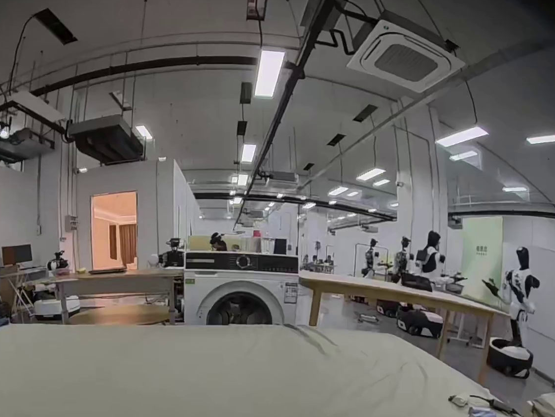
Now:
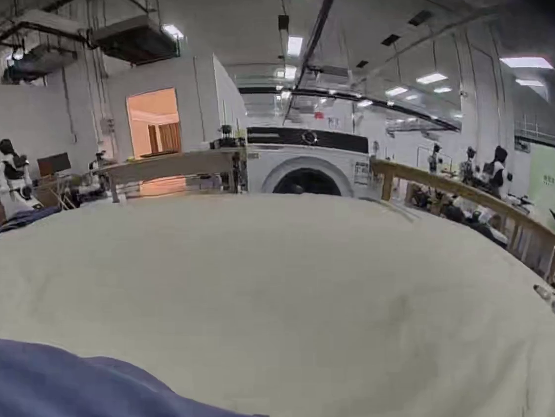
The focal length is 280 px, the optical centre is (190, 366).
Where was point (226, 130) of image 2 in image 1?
[175, 243]
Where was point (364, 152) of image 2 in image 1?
[294, 271]
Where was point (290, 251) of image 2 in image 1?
out of view
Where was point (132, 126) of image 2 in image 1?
[94, 225]
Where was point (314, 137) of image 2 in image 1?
[247, 262]
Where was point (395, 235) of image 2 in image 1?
[300, 383]
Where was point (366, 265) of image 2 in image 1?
out of view
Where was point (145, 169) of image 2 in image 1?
[94, 285]
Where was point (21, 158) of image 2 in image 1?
out of view
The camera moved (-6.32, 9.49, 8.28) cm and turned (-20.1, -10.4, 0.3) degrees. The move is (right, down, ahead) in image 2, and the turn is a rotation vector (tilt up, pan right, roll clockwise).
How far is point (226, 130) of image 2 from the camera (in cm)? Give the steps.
Match in image 1: (175, 243)
Lens distortion: too large to triangulate
Depth by eye ~ 198.2 cm
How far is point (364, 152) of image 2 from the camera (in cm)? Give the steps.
Match in image 1: (294, 271)
Lens distortion: too large to triangulate
Depth by eye ~ 86.2 cm
